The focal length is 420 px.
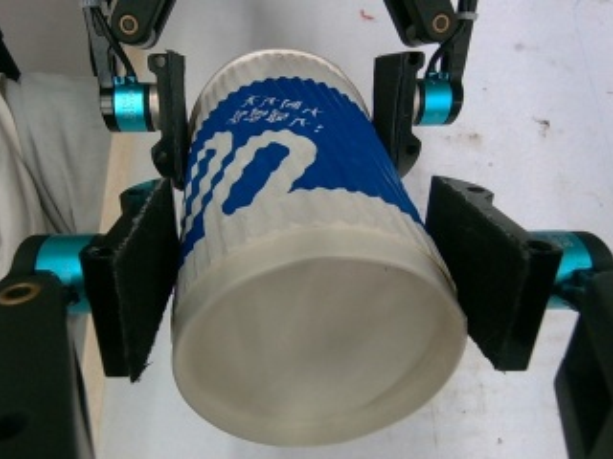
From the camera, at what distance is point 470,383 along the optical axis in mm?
223

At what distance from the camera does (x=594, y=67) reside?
0.302 meters

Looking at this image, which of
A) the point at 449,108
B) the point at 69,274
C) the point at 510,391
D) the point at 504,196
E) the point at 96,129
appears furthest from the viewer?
the point at 96,129

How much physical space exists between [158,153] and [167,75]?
0.078ft

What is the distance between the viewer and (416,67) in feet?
0.419

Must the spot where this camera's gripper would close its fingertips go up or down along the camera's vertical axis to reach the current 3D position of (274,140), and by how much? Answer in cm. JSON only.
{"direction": "up", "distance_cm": 2.5}

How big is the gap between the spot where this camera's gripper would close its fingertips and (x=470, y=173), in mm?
185

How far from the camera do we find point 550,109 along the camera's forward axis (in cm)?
28.6

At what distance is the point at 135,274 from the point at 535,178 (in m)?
0.261

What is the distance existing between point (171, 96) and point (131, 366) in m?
0.079

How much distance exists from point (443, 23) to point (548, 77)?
212mm

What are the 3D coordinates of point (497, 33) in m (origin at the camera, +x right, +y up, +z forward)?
(0.131, 0.136, 0.300)

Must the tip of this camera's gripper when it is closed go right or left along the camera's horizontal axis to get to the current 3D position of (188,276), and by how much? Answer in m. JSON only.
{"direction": "left", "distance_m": 0.020}

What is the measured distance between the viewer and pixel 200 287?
70 millimetres

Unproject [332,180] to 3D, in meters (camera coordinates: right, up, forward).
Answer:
(0.005, 0.009, 0.079)

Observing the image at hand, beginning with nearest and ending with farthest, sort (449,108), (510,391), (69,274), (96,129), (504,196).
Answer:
(69,274)
(449,108)
(510,391)
(504,196)
(96,129)

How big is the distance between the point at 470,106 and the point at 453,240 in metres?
0.216

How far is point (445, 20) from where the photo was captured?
0.126 meters

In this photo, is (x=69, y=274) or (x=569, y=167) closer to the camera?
(x=69, y=274)

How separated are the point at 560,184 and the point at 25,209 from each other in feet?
1.179

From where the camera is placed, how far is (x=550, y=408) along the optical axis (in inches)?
8.90

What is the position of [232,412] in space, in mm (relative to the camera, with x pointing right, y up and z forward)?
(-16, -38, 86)

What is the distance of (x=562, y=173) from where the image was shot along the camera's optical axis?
27.2 centimetres

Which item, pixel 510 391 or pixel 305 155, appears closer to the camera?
pixel 305 155

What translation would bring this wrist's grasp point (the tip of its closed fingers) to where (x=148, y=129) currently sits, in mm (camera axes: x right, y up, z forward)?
(-47, 37, 12)

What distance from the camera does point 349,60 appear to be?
0.275 m

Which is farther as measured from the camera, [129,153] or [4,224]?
[4,224]
